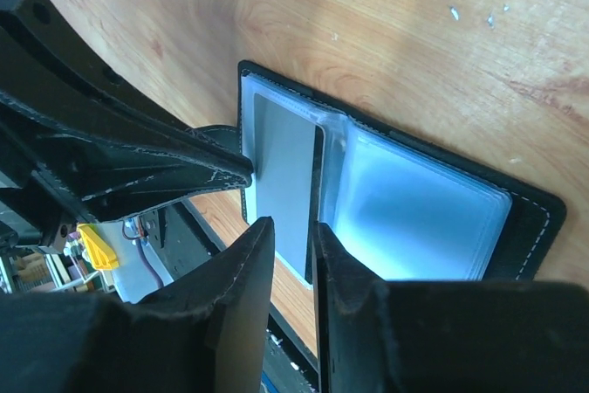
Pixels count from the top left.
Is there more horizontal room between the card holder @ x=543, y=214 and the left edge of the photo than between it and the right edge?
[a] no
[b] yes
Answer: [b]
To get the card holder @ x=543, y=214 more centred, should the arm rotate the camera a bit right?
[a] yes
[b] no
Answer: [a]
